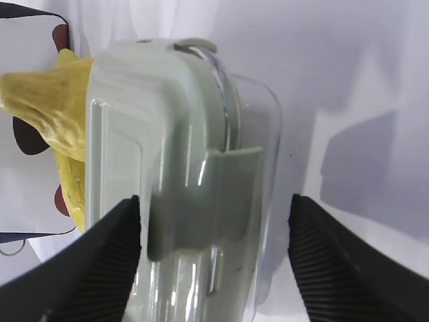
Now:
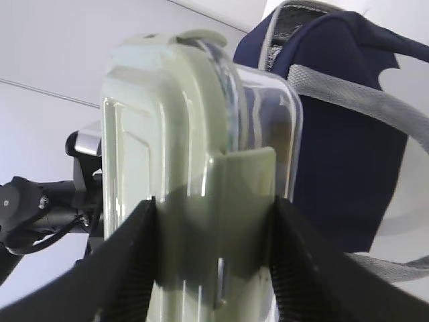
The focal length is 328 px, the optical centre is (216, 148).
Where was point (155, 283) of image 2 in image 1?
on the gripper
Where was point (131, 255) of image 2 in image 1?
on the gripper
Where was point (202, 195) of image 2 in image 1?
moved
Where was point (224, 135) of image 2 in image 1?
moved
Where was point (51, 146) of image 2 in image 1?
out of view
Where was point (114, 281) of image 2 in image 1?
on the gripper
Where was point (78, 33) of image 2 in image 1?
out of view
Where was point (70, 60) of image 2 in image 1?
out of view
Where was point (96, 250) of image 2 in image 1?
on the gripper
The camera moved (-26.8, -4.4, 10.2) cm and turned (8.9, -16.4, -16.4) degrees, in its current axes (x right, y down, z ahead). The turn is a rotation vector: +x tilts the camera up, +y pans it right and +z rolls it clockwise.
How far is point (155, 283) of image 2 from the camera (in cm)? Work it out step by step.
In image 1: it moves with the camera, so can't triangulate
Depth by eye ≈ 10.7 cm
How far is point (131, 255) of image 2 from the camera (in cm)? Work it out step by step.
In image 1: it moves with the camera, so can't triangulate
Depth by eye ≈ 8.1 cm
